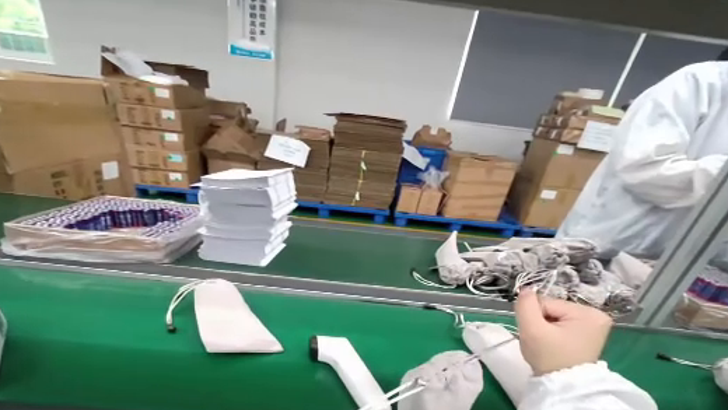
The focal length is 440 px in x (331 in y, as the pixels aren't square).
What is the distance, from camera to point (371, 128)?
112.74 inches

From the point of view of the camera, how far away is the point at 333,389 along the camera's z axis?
0.40 m

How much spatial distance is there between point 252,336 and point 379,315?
0.21 m

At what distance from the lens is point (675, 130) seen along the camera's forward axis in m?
0.81

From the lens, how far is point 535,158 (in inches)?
113.02

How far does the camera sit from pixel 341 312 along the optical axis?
62.9 centimetres

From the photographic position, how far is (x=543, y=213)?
276.0cm

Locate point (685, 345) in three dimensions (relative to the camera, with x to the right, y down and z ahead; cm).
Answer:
(45.8, 25.7, 56.2)

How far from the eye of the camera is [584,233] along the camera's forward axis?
38.69 inches

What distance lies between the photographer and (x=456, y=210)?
280.9cm

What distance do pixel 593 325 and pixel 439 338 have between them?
273 millimetres

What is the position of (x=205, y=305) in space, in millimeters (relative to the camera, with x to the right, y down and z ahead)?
(-193, 158, 512)

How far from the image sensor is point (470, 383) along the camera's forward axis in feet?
0.78

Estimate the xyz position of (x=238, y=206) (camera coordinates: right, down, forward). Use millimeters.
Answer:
(-181, 6, 657)
